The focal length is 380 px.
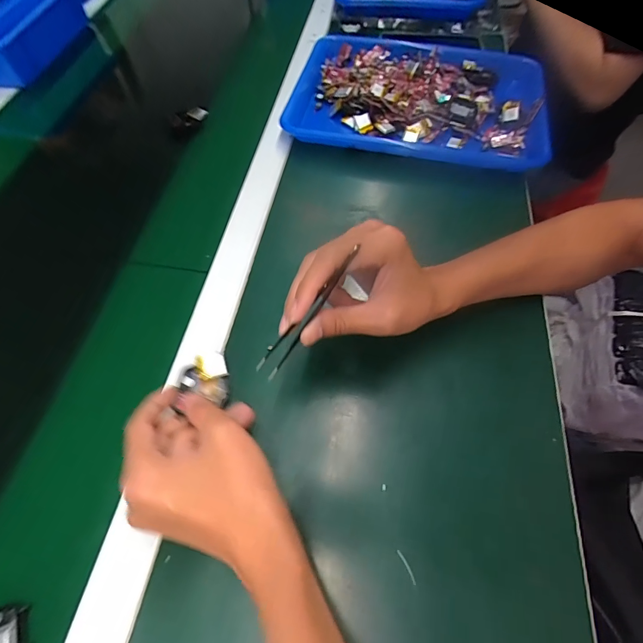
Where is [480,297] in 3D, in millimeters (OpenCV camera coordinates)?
(143, -21, 343)

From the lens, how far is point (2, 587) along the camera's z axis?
29.0cm

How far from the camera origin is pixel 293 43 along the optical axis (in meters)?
0.649

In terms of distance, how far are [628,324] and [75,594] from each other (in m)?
0.889

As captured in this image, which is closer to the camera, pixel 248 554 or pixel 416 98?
pixel 248 554

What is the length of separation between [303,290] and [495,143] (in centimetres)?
38.1

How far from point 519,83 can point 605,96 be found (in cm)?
18.4

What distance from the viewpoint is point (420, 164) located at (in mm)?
475

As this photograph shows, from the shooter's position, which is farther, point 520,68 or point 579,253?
point 520,68

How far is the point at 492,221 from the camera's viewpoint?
0.487 meters

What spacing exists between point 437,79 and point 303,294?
445 mm

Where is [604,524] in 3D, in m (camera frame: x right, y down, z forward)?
(0.286, 0.205, 0.385)

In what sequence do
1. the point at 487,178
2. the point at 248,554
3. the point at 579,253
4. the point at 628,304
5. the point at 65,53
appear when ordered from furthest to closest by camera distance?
the point at 628,304
the point at 65,53
the point at 487,178
the point at 579,253
the point at 248,554

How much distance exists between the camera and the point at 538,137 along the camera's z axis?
48.3 centimetres

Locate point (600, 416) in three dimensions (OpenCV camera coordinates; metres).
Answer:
(0.516, 0.176, 0.705)

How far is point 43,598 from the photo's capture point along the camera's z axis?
11.67 inches

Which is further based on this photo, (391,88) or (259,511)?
(391,88)

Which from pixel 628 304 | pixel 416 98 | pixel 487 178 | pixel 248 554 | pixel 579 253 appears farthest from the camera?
pixel 628 304

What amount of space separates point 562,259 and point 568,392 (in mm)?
581

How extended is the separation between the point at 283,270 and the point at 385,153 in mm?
195

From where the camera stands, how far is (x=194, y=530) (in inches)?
8.89

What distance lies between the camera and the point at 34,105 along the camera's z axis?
639 millimetres

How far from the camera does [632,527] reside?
0.377m
